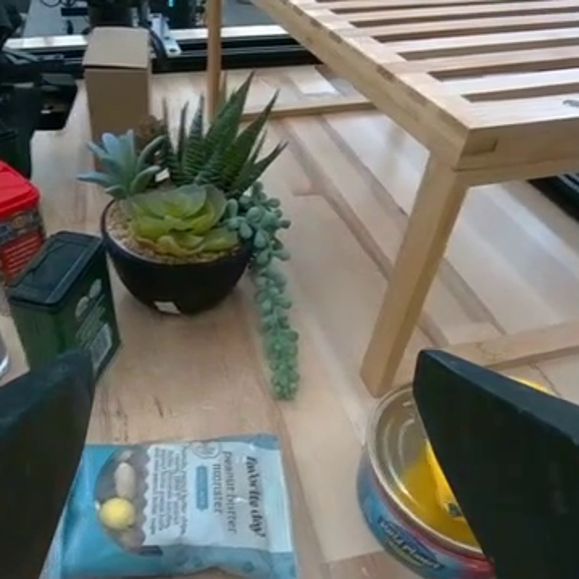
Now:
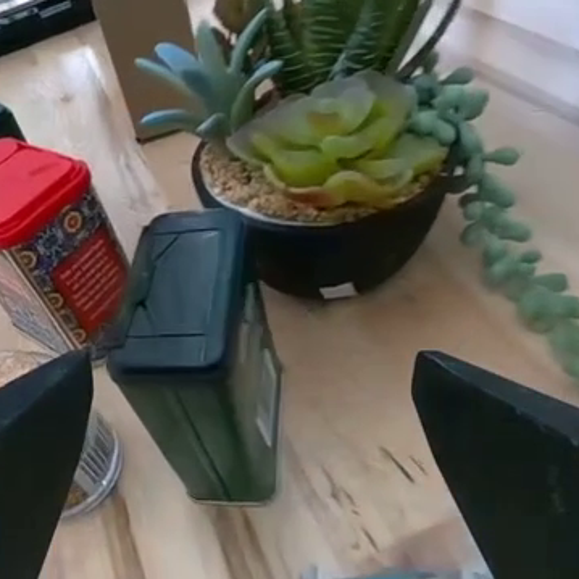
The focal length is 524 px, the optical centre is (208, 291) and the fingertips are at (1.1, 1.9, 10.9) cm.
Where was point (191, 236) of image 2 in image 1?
[72, 245]
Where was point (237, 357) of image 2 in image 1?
[74, 309]
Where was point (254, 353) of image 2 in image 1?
[92, 318]
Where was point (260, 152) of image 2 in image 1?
[133, 212]
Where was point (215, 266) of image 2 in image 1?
[77, 263]
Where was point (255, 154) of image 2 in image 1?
[131, 213]
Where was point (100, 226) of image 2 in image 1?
[37, 229]
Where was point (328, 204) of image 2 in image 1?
[158, 251]
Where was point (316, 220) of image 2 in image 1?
[152, 258]
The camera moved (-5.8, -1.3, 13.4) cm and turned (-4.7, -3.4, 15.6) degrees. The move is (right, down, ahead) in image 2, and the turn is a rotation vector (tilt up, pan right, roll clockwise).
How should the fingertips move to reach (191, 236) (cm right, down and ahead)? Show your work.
In image 1: (72, 245)
Lens distortion: small
Corrected for the turn = (72, 245) rotated by (4.7, 3.4, -15.6) degrees = (90, 237)
Disparity in x = 90 - 191 = -101 px
Pixels from centre = 90 - 208 = -118 px
Depth = (focal length · move right - pixels from centre · move ahead) / disparity = (524 · (-5.8) - (-118) · 13.4) / (-101) = (-3039.2 - (-1581.2)) / (-101) = -1458 / (-101) = 14.4 cm
Right of the camera = (x - centre x) · depth / focal length = (191 - 208) · 14.4 / 524 = -0.5 cm
Down from the camera = (y - centre y) · depth / focal length = (236 - 291) · 14.4 / 524 = -1.5 cm
Offset = (right, down, depth) - fingertips = (-0.5, -1.5, 14.4) - (1.1, 1.9, 10.9) = (-1.6, -3.4, 3.5) cm
If I closed now, would that point be between the fingertips? no
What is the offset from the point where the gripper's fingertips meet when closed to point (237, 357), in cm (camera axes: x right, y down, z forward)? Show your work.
In image 1: (74, 309)
Lens distortion: small
Corrected for the turn = (74, 309) rotated by (4.7, 3.4, -15.6) degrees = (110, 297)
Disparity in x = 110 - 237 = -127 px
Pixels from centre = 110 - 208 = -98 px
Depth = (focal length · move right - pixels from centre · move ahead) / disparity = (524 · (-5.8) - (-98) · 13.4) / (-127) = (-3039.2 - (-1313.2)) / (-127) = -1726 / (-127) = 13.6 cm
Right of the camera = (x - centre x) · depth / focal length = (237 - 208) · 13.6 / 524 = 0.8 cm
Down from the camera = (y - centre y) · depth / focal length = (357 - 291) · 13.6 / 524 = 1.7 cm
Offset = (right, down, depth) - fingertips = (0.8, 1.7, 13.6) - (1.1, 1.9, 10.9) = (-0.3, -0.2, 2.7) cm
If I closed now, would that point be between the fingertips? no
